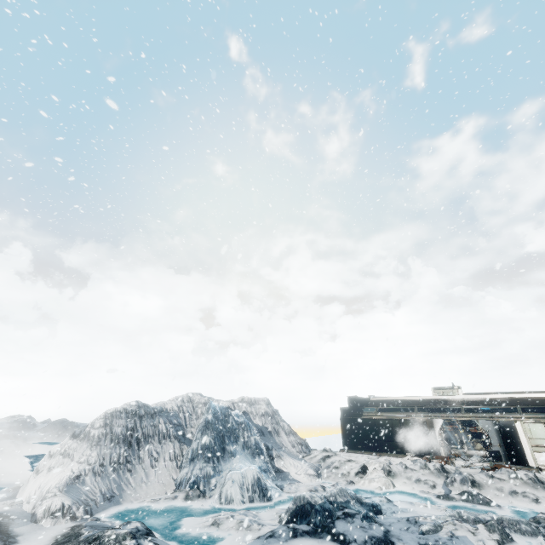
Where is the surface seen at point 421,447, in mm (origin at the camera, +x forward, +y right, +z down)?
(22688, 12372, 14570)

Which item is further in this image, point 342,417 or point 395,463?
point 342,417

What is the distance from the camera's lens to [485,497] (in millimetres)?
14977

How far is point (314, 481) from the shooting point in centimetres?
1916

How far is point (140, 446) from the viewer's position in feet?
62.1

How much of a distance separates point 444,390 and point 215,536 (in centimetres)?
2543

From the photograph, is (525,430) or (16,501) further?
(525,430)

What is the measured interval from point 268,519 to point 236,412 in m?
13.1

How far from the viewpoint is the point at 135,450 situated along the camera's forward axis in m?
18.5

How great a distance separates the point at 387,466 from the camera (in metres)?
19.4

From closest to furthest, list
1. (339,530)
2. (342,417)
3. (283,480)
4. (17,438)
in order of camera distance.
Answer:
(339,530) < (283,480) < (342,417) < (17,438)

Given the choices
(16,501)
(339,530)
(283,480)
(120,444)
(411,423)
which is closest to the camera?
(339,530)

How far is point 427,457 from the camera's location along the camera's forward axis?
70.8ft

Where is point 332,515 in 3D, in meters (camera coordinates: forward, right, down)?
(11.80, 2.60, 10.53)

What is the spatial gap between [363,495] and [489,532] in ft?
25.8

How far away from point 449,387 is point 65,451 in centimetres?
3219

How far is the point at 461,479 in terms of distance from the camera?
669 inches

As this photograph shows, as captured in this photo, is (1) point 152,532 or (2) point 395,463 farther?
(2) point 395,463

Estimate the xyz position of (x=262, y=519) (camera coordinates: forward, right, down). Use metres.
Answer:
(12.80, -0.46, 11.58)

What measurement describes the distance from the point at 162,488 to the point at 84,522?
5.13m

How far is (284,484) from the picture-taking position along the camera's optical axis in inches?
696

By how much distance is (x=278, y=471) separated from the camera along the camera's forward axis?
66.5ft

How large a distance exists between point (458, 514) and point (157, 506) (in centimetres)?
1483
